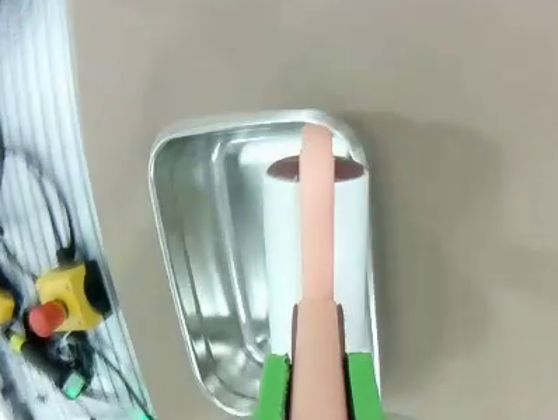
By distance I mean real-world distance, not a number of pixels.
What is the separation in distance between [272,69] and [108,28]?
143 mm

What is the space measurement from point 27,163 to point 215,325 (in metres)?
0.468

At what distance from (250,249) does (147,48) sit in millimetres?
160

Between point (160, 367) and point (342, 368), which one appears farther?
point (160, 367)

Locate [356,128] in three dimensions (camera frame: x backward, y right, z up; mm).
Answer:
(-292, 45, 48)

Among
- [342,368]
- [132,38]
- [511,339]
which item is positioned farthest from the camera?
[132,38]

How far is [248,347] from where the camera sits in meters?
0.362

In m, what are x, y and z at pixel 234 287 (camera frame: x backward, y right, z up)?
(-0.357, -0.032, -0.054)

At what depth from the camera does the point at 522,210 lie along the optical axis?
0.260 m

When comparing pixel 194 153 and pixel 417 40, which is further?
pixel 194 153

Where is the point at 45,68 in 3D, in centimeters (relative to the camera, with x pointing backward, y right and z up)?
(-59.5, -30.3, 18.7)

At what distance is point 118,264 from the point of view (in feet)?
1.360

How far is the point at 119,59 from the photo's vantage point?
0.356 meters

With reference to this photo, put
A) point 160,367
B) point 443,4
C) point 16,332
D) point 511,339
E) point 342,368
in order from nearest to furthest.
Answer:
point 342,368 < point 443,4 < point 511,339 < point 160,367 < point 16,332

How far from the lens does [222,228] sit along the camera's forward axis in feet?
1.136

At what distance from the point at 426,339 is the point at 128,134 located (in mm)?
259

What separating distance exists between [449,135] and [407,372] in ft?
0.529

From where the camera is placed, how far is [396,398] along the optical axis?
33.1 cm

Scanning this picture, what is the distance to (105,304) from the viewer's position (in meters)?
0.647

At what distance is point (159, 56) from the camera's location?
13.40 inches

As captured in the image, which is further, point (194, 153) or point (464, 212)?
point (194, 153)

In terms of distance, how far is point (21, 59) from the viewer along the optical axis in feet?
2.014
